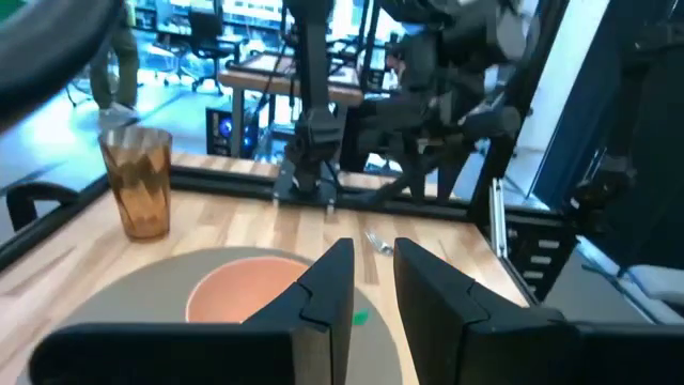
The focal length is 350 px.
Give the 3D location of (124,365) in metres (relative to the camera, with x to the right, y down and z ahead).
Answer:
(-0.023, 0.018, 0.036)

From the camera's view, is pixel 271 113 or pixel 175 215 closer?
pixel 175 215

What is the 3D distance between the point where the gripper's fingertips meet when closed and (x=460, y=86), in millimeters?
347

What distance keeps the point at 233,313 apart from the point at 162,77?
4497 millimetres

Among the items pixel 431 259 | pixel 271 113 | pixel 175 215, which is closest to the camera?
pixel 431 259

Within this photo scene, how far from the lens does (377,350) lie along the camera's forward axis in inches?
16.06

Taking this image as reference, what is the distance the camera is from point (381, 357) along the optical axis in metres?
0.399

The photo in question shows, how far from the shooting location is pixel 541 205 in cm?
274.0

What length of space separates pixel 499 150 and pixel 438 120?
302 mm

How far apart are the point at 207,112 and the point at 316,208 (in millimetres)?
1956

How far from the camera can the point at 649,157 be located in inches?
76.29

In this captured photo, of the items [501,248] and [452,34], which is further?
[501,248]

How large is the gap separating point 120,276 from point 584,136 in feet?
9.231

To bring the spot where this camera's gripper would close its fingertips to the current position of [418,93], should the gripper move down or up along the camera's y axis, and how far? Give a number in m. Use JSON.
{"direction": "up", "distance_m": 0.140}

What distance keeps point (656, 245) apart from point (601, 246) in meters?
0.348

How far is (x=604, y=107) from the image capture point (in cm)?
222.9

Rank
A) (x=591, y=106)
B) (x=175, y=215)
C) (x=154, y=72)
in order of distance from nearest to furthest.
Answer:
(x=175, y=215)
(x=591, y=106)
(x=154, y=72)

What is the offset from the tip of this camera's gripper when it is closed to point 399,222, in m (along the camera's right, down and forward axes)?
(0.098, 0.034, 0.576)

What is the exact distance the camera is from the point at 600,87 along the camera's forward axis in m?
2.273

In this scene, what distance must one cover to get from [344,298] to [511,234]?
0.741 meters

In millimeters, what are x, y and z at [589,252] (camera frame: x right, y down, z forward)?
(1639, 380, 2293)

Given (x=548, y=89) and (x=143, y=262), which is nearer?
(x=143, y=262)

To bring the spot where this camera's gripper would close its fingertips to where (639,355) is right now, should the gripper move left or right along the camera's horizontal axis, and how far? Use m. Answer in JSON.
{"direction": "right", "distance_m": 0.021}

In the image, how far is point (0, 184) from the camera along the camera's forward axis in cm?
201.3

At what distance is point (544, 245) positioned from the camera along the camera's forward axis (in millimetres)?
738

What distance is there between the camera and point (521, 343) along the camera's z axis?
0.143 feet

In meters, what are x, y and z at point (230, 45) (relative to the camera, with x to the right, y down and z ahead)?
(-1.236, -1.631, 3.730)
